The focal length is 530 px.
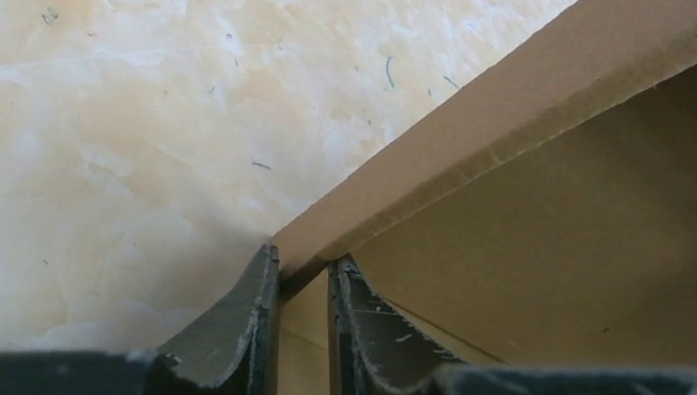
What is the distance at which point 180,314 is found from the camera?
149 millimetres

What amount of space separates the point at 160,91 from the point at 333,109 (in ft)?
0.252

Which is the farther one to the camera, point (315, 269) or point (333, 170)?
point (333, 170)

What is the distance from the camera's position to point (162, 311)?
145 millimetres

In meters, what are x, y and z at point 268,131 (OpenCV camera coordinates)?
(-0.030, -0.025, 0.197)

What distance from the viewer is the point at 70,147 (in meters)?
0.147

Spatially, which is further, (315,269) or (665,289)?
(665,289)

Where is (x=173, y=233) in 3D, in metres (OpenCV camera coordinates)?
(-0.053, 0.011, 0.157)

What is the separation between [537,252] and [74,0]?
173mm

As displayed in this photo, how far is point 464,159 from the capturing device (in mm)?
106

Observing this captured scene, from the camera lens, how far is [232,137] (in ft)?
0.609

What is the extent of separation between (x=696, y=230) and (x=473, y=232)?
6.8 centimetres

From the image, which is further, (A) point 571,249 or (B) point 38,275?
(A) point 571,249

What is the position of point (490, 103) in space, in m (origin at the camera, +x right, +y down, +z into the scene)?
(0.028, -0.019, 0.111)

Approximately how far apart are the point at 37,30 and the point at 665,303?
0.749ft

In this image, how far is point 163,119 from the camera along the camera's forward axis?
17.0 centimetres

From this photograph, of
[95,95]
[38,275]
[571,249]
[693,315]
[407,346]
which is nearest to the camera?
[407,346]

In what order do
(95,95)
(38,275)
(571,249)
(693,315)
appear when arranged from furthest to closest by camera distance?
(693,315)
(571,249)
(95,95)
(38,275)

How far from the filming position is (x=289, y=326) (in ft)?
0.553

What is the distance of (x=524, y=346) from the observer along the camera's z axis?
8.65 inches

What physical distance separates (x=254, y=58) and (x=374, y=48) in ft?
0.253

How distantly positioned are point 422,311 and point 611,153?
86mm

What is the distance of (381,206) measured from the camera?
122mm
